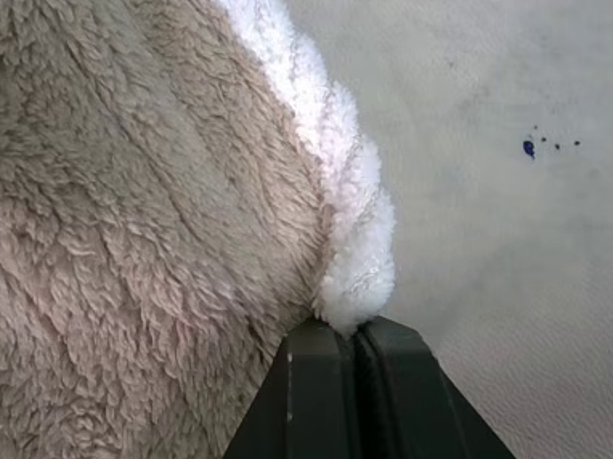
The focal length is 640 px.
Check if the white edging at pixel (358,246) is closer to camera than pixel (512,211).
yes
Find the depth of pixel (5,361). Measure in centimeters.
8.2
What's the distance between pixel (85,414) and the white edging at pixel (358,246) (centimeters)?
4.5
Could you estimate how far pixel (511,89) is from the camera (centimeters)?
12.8
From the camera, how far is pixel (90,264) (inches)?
3.3
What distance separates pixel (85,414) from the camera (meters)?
0.083
